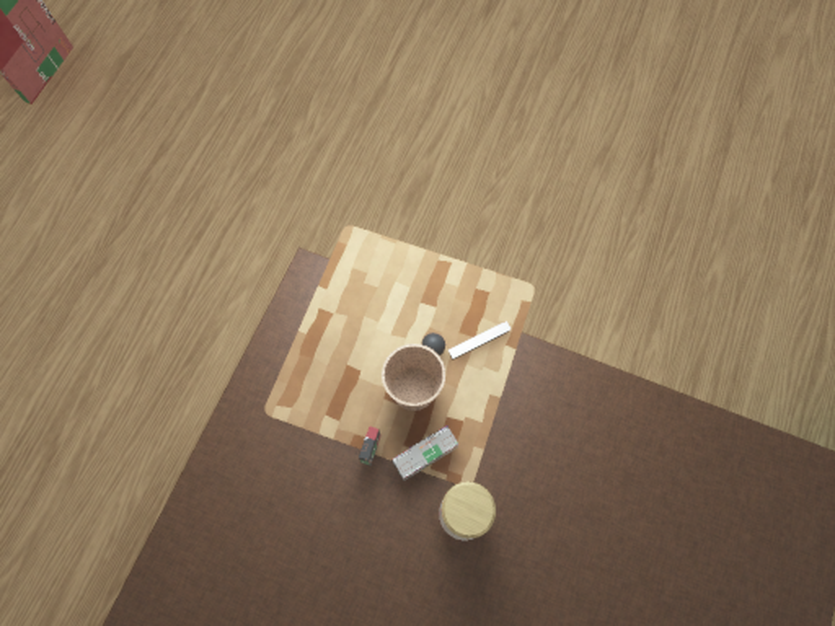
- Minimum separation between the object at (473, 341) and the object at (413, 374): 41 millimetres
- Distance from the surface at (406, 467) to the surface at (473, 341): 231 millimetres
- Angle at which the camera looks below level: 70 deg
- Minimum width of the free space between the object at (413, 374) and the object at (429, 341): 15 millimetres
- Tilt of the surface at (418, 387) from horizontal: 0 deg
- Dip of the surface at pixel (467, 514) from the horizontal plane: 0 deg
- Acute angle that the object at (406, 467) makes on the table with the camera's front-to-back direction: 58 deg
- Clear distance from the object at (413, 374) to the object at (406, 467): 42 millimetres
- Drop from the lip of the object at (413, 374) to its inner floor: 82 millimetres
